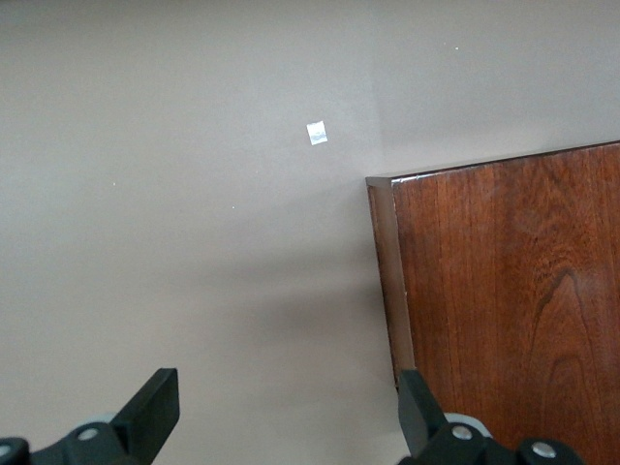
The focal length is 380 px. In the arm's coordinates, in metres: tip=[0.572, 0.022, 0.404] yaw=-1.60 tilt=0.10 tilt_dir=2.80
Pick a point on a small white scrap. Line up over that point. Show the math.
Small white scrap: at (317, 135)
Where the gripper would land: (314, 231)
Error right in the image ≈ 0.007 m
Error up in the image ≈ 0.138 m
Image right, in the arm's axes = (cos(yaw), sin(yaw)) = (cos(-1.60), sin(-1.60)) = (-0.029, -1.000)
Image up, in the arm's axes = (-sin(yaw), cos(yaw)) = (1.000, -0.029)
Move = error right · image right + error up · image up = 0.007 · (-0.029, -1.000) + 0.138 · (1.000, -0.029) = (0.138, -0.011) m
Goal = tip + move = (0.572, 0.022) + (0.138, -0.011) = (0.710, 0.011) m
Length of the move = √(0.138² + (-0.011)²) = 0.138 m
Lined up before the move (within 0.02 m)? 0.138 ≥ 0.02, so no
